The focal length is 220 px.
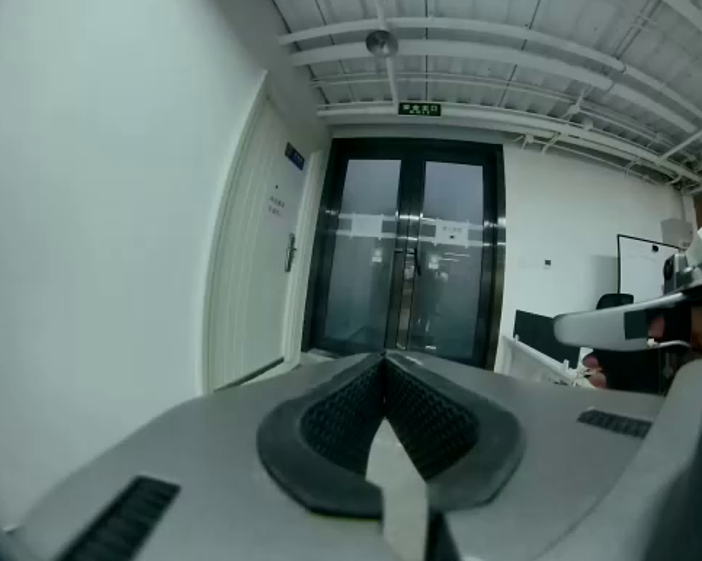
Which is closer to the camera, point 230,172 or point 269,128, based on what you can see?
point 230,172

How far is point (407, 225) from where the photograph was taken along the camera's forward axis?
207.8 cm

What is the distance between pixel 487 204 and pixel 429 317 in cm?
129.0

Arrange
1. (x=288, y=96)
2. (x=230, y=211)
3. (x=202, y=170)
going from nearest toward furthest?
(x=202, y=170), (x=230, y=211), (x=288, y=96)

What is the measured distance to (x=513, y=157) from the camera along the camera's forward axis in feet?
5.422

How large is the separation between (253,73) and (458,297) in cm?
241.0

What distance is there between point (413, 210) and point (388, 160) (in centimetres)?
65.3

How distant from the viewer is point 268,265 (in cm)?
166.6

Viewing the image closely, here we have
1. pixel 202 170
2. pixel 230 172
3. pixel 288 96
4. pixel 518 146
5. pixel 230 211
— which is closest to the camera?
pixel 202 170

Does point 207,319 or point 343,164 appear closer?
point 207,319

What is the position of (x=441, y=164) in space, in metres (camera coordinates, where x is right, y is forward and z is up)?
(0.936, 1.972, 1.207)

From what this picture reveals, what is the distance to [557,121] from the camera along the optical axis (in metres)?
1.159

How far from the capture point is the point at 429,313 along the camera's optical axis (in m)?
2.029

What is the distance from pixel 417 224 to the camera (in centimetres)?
205.1

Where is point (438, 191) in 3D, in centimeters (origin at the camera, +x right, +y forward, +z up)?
(88.1, 199.0, 90.2)

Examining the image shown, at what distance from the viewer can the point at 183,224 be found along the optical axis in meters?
0.911

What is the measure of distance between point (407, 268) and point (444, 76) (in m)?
1.784

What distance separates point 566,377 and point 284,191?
7.468ft

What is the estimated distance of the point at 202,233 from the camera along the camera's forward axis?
1.032 metres

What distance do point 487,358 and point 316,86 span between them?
3.032 metres

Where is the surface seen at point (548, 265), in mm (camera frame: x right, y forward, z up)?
(1861, 1601, 85)

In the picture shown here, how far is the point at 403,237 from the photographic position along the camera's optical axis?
2.090 m

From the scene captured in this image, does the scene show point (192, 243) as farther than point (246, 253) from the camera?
No
